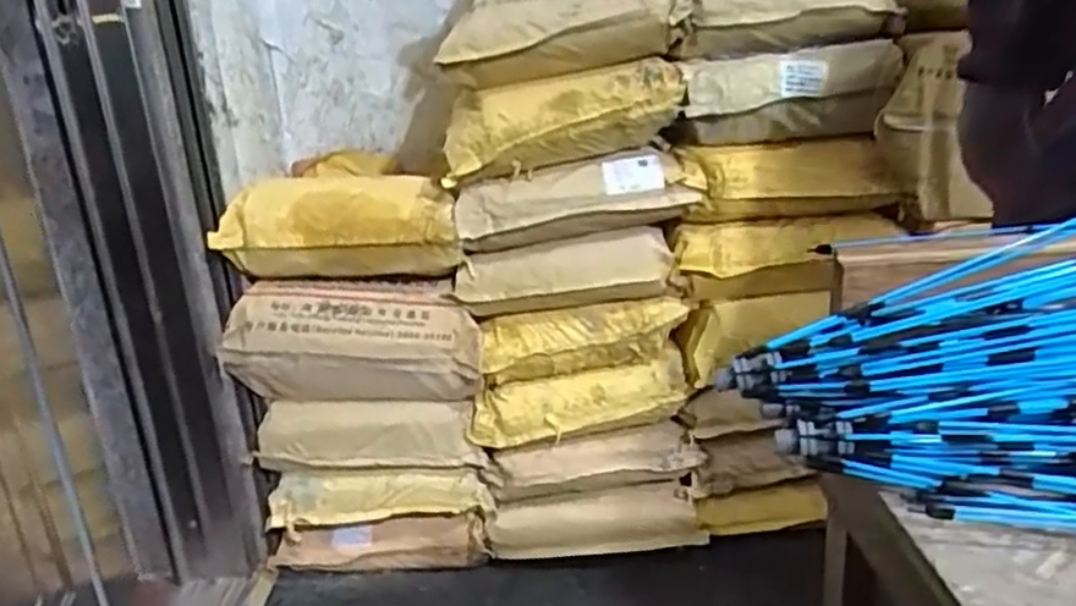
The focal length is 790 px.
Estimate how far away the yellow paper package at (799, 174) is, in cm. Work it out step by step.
Edges: (689, 178), (887, 167)
True size ~ 36.7 cm
Size in the image = sqrt((887 - 689)**2 + (178 - 167)**2) = 198 px
Depth = focal length * true size / size in the image = 790 * 36.7 / 198 = 146.4 cm
